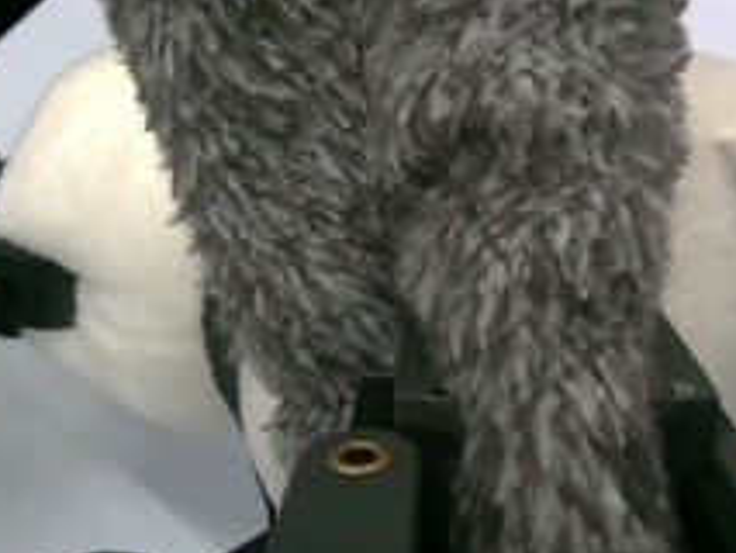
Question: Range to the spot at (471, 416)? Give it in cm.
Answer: Around 7.5 centimeters.

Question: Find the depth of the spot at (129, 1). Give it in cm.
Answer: Around 9.1 centimeters.

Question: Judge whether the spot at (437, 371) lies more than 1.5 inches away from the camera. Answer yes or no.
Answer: Yes.

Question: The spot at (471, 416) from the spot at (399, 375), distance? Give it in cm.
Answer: Around 1.1 centimeters.

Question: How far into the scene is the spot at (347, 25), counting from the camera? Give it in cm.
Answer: Around 9.2 centimeters.

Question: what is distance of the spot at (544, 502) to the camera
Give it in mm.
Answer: Around 69 millimeters.

